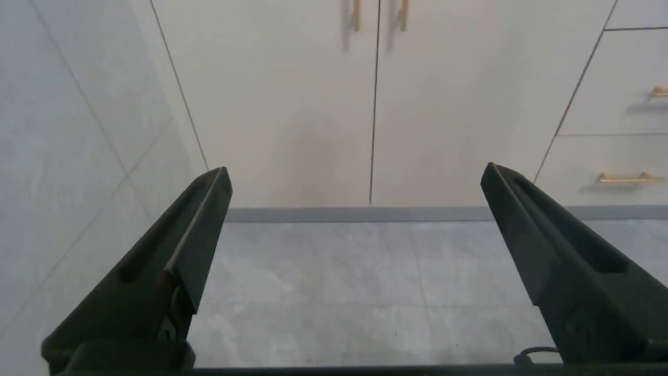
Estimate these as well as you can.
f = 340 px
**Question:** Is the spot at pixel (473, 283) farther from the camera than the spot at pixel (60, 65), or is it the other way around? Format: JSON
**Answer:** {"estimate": "spot at pixel (473, 283)"}

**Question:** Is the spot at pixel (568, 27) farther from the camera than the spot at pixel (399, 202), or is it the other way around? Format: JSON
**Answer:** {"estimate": "spot at pixel (399, 202)"}

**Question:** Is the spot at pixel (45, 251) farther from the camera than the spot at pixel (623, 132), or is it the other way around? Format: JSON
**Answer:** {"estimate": "spot at pixel (623, 132)"}

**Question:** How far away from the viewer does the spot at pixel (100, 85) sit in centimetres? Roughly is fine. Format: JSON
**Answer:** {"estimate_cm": 53}

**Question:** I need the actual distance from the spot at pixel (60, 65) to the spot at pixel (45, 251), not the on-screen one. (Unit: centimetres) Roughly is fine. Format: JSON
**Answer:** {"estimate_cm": 25}

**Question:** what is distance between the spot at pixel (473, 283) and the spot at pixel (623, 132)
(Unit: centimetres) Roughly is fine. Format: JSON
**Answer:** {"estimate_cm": 47}

